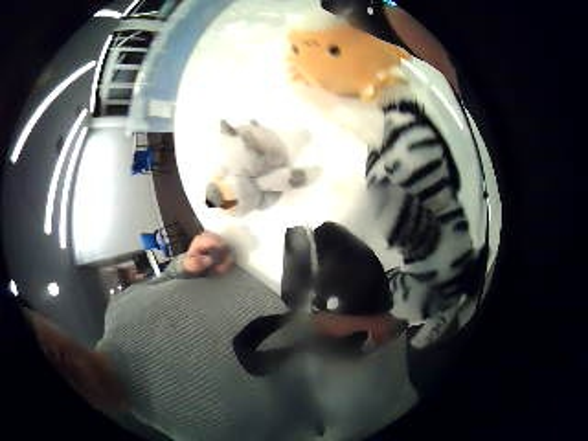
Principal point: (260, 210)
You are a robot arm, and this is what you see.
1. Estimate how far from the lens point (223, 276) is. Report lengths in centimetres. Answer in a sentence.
Point (223, 276) lies at roughly 26.5 centimetres from the camera.
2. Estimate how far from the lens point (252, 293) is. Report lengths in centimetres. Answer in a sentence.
Point (252, 293) lies at roughly 22.5 centimetres from the camera.
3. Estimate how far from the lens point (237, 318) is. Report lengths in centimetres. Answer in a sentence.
Point (237, 318) lies at roughly 17.3 centimetres from the camera.
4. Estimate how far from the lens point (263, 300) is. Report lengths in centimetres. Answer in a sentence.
Point (263, 300) lies at roughly 20.9 centimetres from the camera.
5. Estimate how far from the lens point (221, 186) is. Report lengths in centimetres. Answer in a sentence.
Point (221, 186) lies at roughly 17.9 centimetres from the camera.
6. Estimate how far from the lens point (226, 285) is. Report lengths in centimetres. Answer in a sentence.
Point (226, 285) lies at roughly 24.0 centimetres from the camera.
